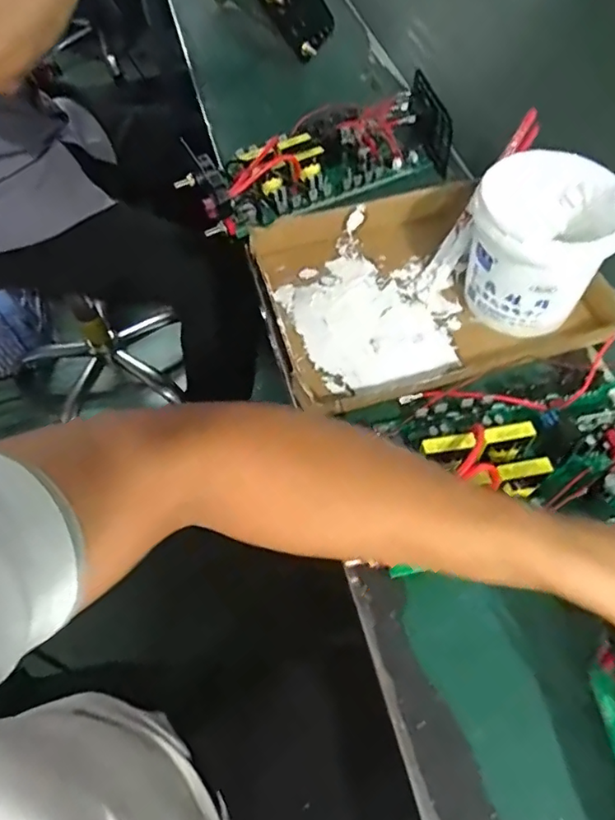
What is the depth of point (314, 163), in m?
0.617
